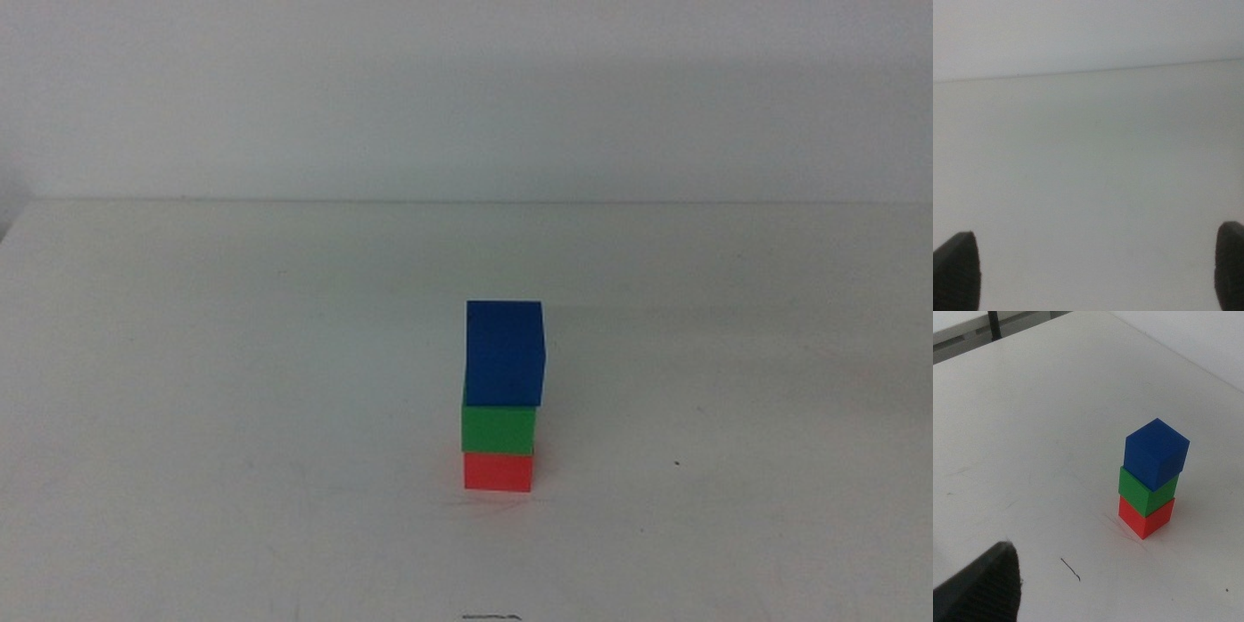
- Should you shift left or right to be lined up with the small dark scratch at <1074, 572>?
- left
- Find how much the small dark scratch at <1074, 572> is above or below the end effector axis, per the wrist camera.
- 22.5 centimetres down
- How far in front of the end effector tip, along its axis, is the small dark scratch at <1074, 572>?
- ~31.1 centimetres
